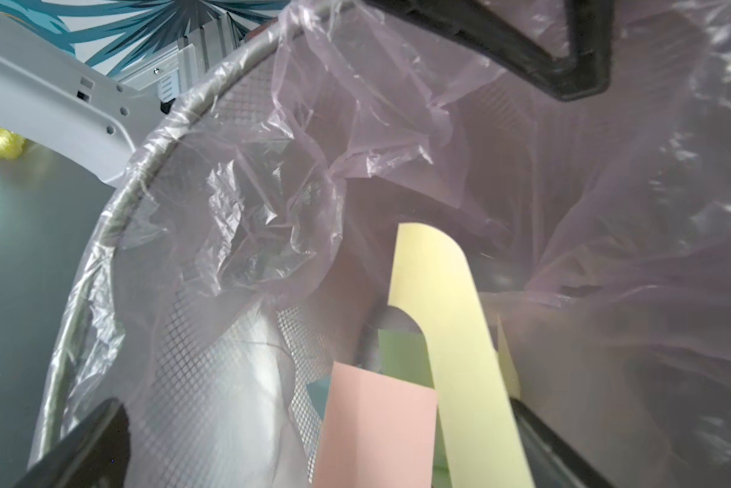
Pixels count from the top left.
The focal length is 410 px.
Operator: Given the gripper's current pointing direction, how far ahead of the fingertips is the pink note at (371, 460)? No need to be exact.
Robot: The remaining forward travel before the fingers are even with the pink note at (371, 460) is 5 centimetres.
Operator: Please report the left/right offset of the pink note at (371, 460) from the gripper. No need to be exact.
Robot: The side-to-side move that centers the gripper on the pink note at (371, 460) is 3 centimetres to the right.
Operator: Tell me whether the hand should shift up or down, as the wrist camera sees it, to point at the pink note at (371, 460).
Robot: In the wrist camera frame, the gripper points at the pink note at (371, 460) by going down.
